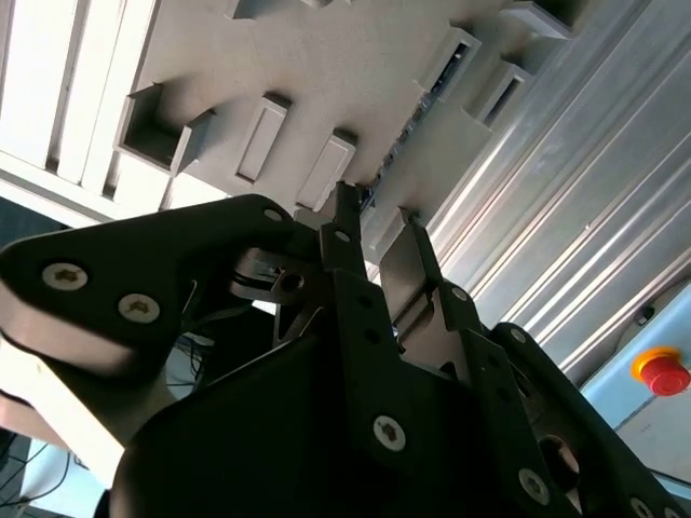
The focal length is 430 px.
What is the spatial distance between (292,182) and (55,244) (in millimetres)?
220

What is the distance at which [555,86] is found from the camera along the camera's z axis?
26.0 centimetres

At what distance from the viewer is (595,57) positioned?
25.2cm

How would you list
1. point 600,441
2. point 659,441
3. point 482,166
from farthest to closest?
1. point 659,441
2. point 482,166
3. point 600,441

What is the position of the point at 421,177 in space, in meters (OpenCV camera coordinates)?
(0.052, -0.052, 0.286)

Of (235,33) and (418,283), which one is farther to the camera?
(235,33)

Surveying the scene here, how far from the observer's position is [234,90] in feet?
0.85

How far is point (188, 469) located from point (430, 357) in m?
0.07

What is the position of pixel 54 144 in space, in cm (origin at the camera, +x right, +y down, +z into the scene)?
(-19.7, -7.6, 28.8)

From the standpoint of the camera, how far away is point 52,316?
64 mm

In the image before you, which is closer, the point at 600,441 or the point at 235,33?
the point at 600,441

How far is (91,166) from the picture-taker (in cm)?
29.5

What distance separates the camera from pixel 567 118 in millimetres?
270

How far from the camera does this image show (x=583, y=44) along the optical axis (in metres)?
0.25

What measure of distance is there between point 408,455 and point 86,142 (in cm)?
30.7

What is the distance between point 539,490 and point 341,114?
235mm

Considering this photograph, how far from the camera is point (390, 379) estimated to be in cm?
7.8

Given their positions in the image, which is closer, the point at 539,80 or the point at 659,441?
the point at 539,80

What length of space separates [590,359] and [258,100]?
13.61 inches

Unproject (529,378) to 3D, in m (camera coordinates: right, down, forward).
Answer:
(0.049, 0.032, 0.112)

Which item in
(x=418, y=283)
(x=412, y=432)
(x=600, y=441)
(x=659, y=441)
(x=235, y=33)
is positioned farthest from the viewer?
(x=659, y=441)

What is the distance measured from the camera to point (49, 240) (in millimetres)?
74

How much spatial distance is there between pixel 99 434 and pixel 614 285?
368 mm
